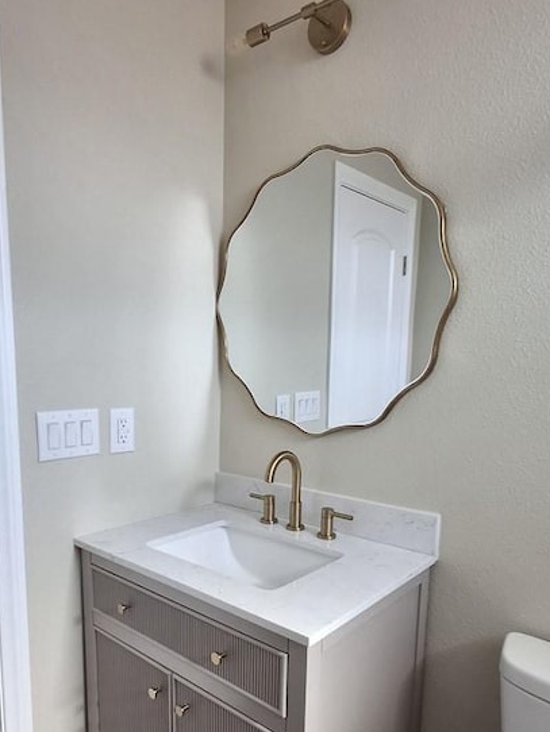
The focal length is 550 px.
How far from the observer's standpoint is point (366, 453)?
147cm

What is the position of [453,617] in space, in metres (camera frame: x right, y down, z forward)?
(0.44, 0.63, 1.30)

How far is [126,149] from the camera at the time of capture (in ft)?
5.09

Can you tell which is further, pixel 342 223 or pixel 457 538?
pixel 342 223

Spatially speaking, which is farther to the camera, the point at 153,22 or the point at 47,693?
the point at 153,22

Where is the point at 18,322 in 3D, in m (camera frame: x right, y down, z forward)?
(-0.61, -0.10, 1.31)

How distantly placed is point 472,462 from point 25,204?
1219 mm

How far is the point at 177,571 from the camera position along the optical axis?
119cm

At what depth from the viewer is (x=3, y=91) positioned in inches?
51.1

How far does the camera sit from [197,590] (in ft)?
3.61

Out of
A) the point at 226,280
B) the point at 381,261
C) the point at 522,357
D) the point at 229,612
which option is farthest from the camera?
the point at 226,280

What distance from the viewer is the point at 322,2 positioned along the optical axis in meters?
1.51

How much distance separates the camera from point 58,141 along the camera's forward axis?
1401 mm

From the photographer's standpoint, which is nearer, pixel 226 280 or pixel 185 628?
pixel 185 628

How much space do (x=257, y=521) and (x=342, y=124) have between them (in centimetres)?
113

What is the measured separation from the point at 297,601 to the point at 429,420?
567mm

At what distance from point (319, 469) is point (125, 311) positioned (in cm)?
71

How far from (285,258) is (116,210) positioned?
1.63 feet

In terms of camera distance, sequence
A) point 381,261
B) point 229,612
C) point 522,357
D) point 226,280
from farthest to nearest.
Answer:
point 226,280 > point 381,261 > point 522,357 > point 229,612

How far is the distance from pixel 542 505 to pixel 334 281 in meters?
0.79

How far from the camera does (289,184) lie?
167cm

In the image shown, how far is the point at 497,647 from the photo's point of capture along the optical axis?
4.04 feet

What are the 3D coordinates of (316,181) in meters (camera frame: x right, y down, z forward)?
(0.11, -0.50, 1.61)
